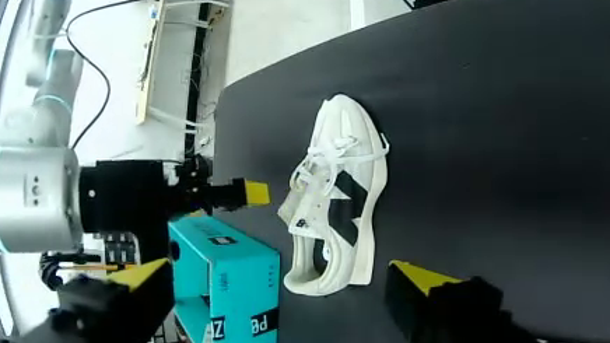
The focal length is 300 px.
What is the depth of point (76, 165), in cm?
21.4
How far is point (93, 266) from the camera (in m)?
2.24
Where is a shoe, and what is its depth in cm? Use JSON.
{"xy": [350, 135], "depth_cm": 38.2}
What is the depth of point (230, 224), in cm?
80.1
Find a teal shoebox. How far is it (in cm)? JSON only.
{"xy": [223, 270], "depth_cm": 51.9}
